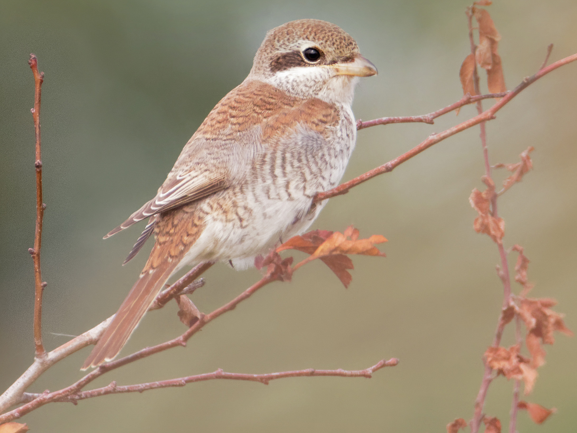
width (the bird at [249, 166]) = 64 millimeters
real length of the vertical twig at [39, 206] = 105 millimeters
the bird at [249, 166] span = 182 millimeters
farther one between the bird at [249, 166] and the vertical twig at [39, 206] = The bird
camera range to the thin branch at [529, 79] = 448 millimeters
